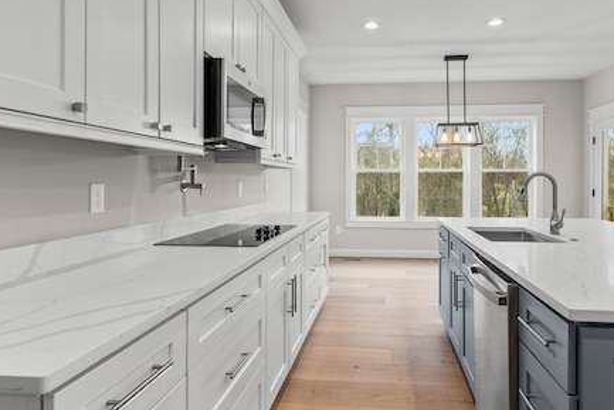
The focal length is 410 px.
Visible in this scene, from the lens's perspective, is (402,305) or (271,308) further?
(402,305)

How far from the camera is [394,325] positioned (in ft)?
11.3

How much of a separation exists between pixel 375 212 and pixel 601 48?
3.65 meters

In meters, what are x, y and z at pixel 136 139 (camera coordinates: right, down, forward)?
(-0.61, -0.24, 1.56)

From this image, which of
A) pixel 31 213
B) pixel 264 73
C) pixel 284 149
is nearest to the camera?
pixel 31 213

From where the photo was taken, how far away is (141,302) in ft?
3.62

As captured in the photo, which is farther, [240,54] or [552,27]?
[552,27]

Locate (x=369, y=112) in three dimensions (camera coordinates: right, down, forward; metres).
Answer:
(0.99, -1.44, 6.21)

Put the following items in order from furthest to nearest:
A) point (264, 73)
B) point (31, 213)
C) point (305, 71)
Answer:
1. point (305, 71)
2. point (264, 73)
3. point (31, 213)

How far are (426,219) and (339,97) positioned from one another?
2.33m

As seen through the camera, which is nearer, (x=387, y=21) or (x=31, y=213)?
(x=31, y=213)

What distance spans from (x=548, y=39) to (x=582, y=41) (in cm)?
43

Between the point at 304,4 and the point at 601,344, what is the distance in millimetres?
3304

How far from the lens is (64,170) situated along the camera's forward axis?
5.31ft

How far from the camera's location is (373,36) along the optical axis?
13.5ft

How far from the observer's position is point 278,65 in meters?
3.36

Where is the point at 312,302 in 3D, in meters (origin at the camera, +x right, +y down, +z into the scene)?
(0.06, 0.76, 3.28)

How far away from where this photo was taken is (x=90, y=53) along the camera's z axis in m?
1.28

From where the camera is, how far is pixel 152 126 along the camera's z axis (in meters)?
1.63

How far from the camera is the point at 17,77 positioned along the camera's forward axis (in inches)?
41.5

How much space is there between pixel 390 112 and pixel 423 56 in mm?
1483

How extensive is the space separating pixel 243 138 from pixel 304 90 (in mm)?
3979

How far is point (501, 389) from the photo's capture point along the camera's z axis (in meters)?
1.51
